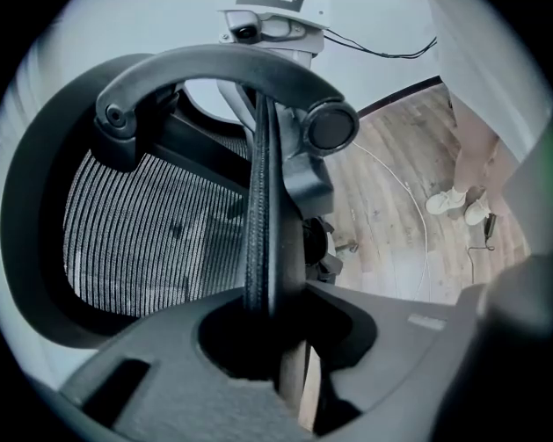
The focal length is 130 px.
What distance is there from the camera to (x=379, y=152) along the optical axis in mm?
823

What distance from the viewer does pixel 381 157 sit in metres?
0.81

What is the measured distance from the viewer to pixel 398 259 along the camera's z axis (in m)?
0.65

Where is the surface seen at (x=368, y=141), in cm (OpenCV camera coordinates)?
(78.7, -68.2, 89.0)

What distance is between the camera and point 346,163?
1.03 meters

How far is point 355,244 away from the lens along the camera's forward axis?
2.888 ft

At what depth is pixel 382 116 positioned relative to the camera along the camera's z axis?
791mm

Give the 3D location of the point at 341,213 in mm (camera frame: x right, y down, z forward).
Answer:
(524, -56, 1005)

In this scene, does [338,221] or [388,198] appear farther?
[338,221]

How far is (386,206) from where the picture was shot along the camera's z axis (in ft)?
2.49

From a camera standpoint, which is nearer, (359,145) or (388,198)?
(388,198)

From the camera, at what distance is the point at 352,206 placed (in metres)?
0.94

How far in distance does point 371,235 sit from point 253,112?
3.271ft

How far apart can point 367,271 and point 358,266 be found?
72mm

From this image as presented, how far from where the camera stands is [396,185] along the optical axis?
2.366 feet

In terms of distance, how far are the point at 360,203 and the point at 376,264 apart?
45.9 cm

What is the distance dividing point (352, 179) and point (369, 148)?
32.0 cm

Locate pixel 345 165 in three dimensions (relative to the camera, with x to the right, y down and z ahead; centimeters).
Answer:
(60.9, -48.6, 103.4)

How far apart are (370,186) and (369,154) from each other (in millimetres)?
294

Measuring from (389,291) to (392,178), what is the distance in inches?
30.31
